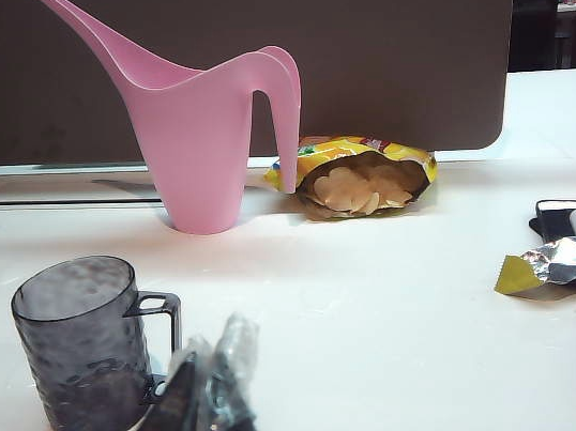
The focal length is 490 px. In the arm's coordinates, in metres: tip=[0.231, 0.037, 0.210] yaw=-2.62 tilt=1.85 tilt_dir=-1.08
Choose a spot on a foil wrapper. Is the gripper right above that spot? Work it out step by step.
Foil wrapper: pixel (559, 262)
Where the gripper would land: below the picture
Offset right in the picture ≈ 0.248 m
Offset up in the picture ≈ 0.298 m
Picture right, in the arm's axes = (cos(yaw), sin(yaw)) = (cos(-2.62), sin(-2.62)) = (-0.867, -0.498)
Picture up, in the arm's axes = (-sin(yaw), cos(yaw)) = (0.498, -0.867)
Move = offset right × picture right + offset up × picture up = 0.248 × (-0.867, -0.498) + 0.298 × (0.498, -0.867) = (-0.067, -0.382) m
Goal = tip + move = (0.231, 0.037) + (-0.067, -0.382) = (0.164, -0.345) m
Length of the move = √((-0.067)² + (-0.382)²) = 0.388 m
Lined up (within 0.02 m)? 0.388 ≥ 0.02, so no
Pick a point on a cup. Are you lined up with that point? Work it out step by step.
Cup: pixel (66, 345)
Where the gripper would land: below the picture
Offset right in the picture ≈ -0.115 m
Offset up in the picture ≈ 0.169 m
Picture right, in the arm's axes = (cos(yaw), sin(yaw)) = (cos(-2.62), sin(-2.62)) = (-0.867, -0.498)
Picture up, in the arm's axes = (-sin(yaw), cos(yaw)) = (0.498, -0.867)
Move = offset right × picture right + offset up × picture up = -0.115 × (-0.867, -0.498) + 0.169 × (0.498, -0.867) = (0.184, -0.089) m
Goal = tip + move = (0.231, 0.037) + (0.184, -0.089) = (0.415, -0.052) m
Length of the move = √(0.184² + (-0.089)²) = 0.204 m
Lined up (within 0.02 m)? 0.204 ≥ 0.02, so no
